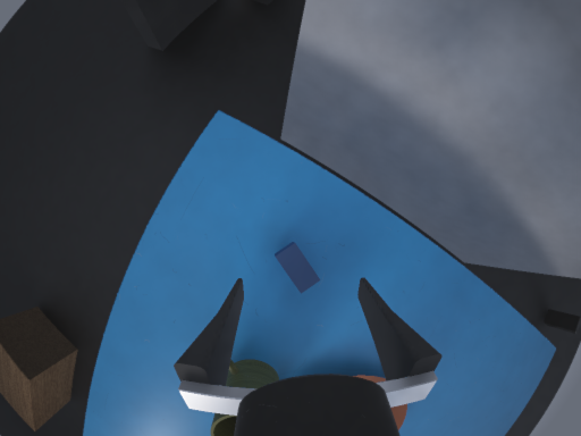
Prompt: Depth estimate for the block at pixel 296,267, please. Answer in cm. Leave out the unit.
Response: 24.7

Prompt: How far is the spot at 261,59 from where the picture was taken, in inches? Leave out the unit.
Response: 37.7

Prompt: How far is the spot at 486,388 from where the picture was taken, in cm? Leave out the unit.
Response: 29.7

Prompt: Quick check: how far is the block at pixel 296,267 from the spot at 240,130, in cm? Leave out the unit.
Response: 17.1

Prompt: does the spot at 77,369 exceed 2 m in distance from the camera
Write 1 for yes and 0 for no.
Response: 0

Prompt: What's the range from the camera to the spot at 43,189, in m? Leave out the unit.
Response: 0.815

